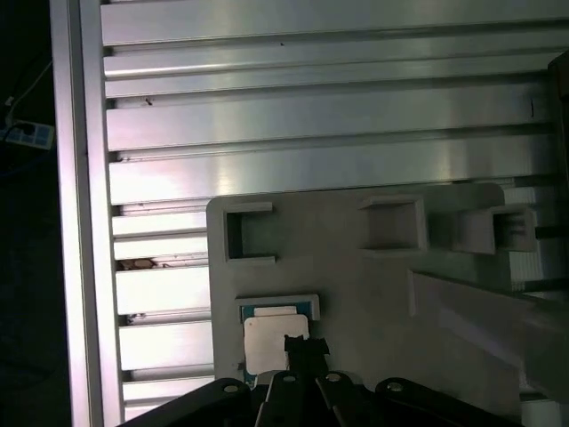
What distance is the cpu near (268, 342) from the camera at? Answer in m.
0.233 m
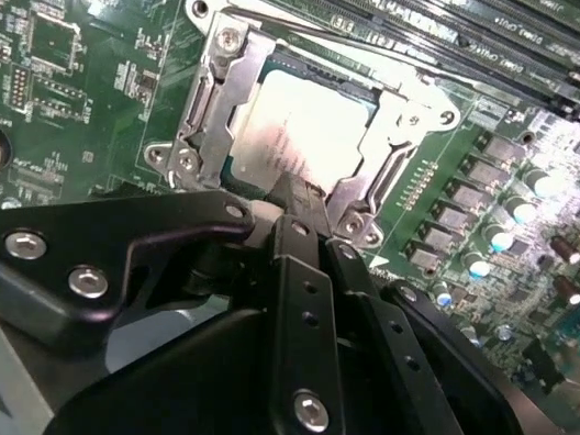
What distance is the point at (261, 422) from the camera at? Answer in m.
0.061 m
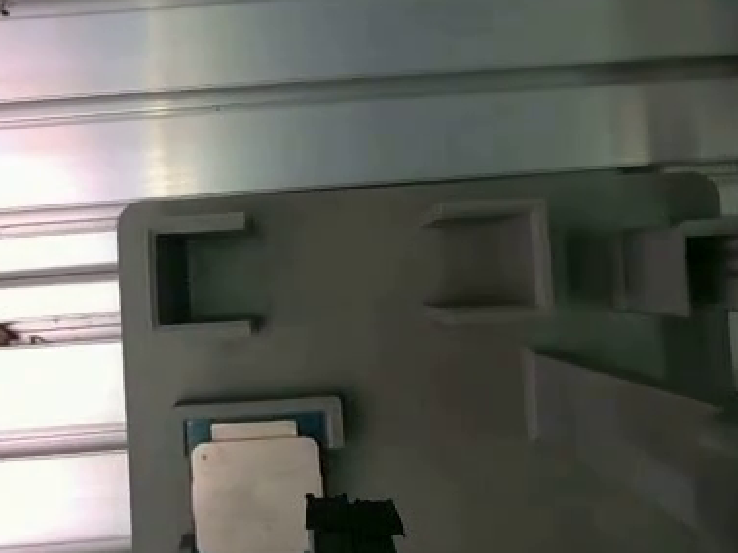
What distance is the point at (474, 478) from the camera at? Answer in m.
0.281 m
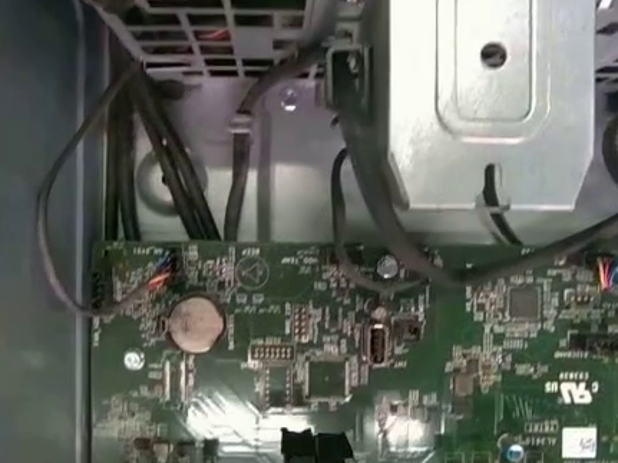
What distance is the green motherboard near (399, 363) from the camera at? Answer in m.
0.217 m
